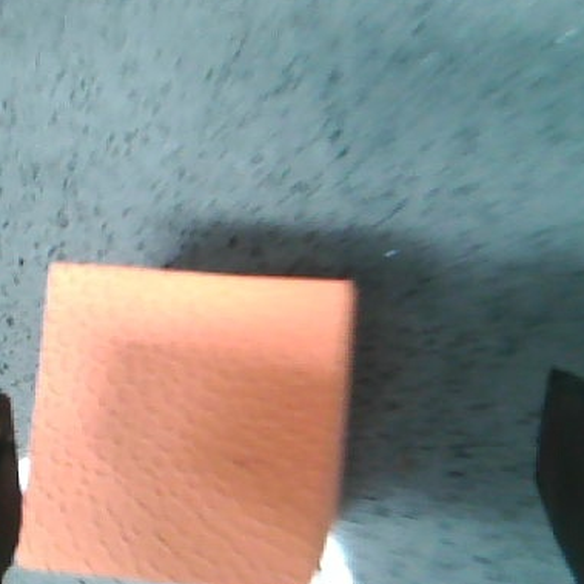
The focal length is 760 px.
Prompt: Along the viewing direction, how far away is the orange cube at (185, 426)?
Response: Estimated at 14.3cm.

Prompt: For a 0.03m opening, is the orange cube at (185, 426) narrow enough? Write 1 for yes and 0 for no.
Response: 0

